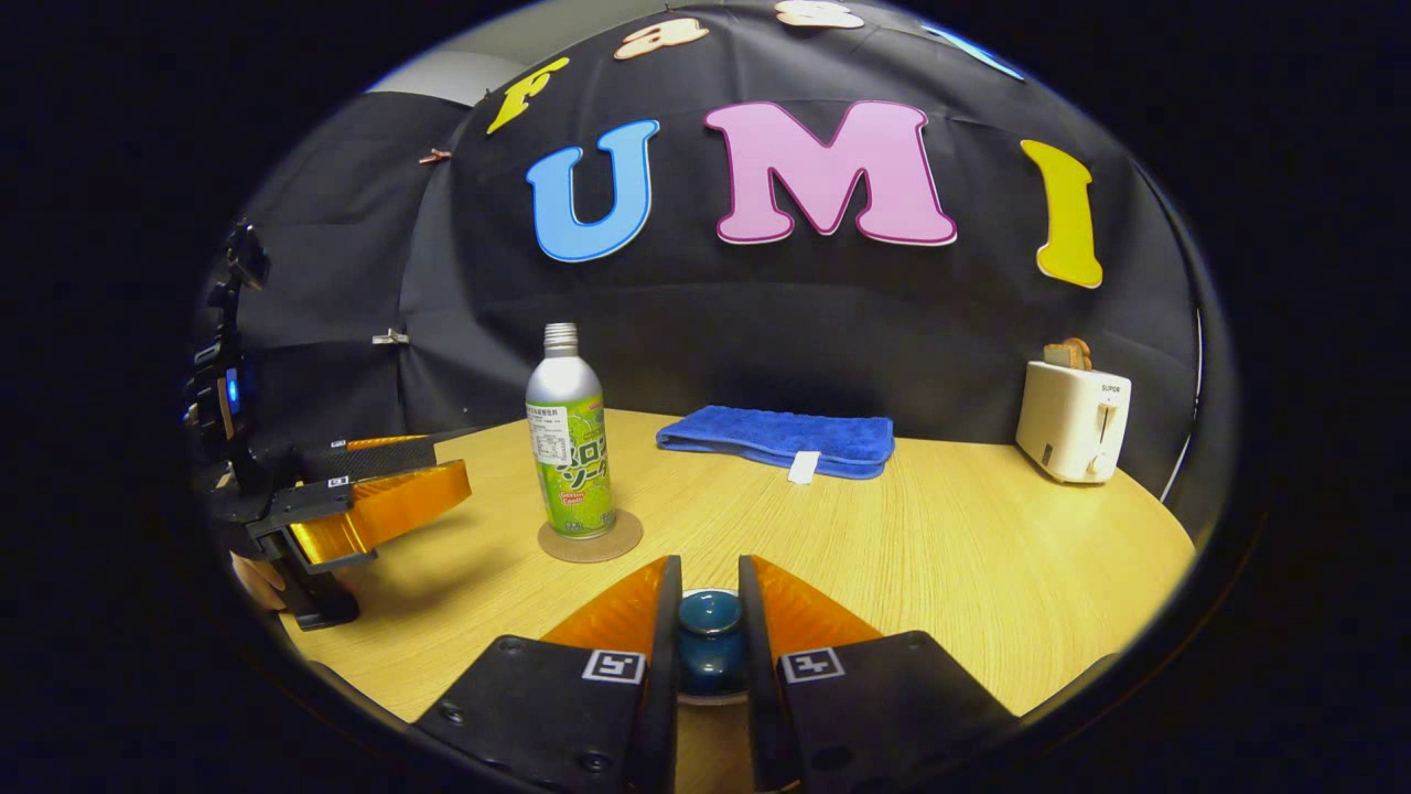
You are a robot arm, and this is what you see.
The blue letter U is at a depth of 0.61 m.
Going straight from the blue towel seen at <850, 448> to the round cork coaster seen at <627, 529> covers 0.32 m.
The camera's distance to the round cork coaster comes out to 0.30 m.
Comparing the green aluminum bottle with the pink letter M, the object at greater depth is the pink letter M.
